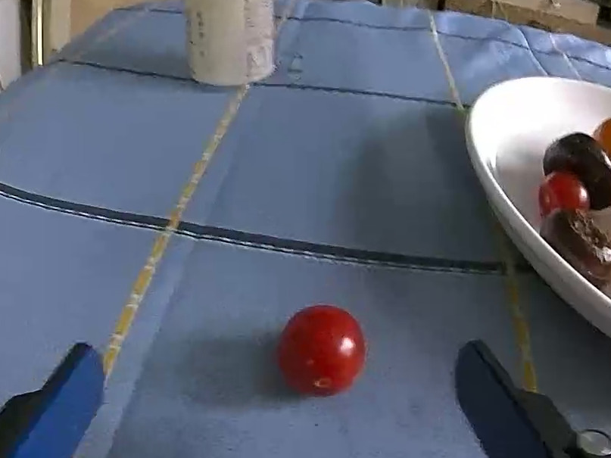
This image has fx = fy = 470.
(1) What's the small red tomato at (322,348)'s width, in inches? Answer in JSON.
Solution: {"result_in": 1.1}
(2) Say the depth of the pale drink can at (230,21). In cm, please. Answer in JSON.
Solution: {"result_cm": 28.9}
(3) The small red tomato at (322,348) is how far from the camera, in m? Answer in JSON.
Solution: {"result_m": 0.138}
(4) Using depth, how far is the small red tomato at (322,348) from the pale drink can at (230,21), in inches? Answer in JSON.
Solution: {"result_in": 9.2}
